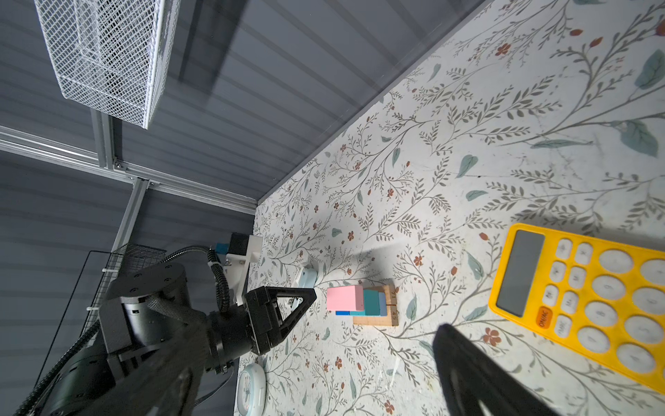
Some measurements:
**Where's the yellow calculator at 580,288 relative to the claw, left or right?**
right

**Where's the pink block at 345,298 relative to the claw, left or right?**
right

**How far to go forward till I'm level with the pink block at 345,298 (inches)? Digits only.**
6.4

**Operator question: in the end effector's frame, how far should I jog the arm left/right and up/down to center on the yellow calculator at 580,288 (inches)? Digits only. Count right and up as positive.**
(8.3, -2.1)

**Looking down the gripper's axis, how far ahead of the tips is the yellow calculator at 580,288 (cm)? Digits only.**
7.4

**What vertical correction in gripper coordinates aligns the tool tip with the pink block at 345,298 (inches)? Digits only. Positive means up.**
-6.2

